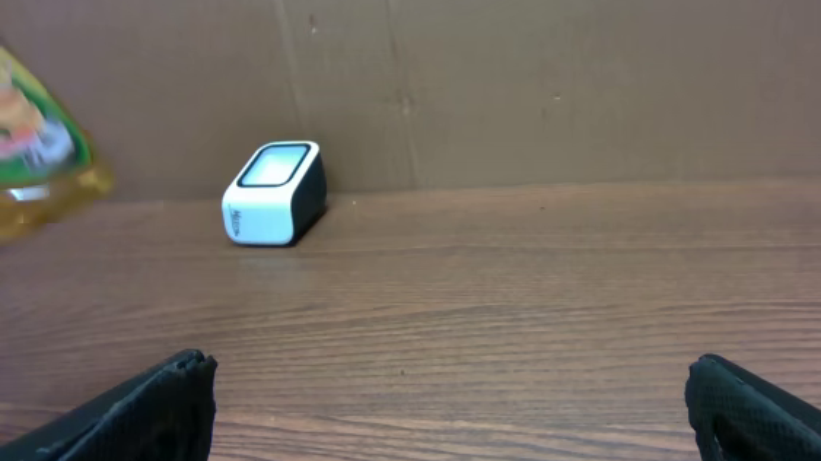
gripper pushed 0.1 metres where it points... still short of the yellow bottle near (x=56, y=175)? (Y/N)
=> Y
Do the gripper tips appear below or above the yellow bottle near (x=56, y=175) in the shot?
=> below
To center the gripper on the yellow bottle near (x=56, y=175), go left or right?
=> left
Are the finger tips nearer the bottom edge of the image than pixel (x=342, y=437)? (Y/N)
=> N
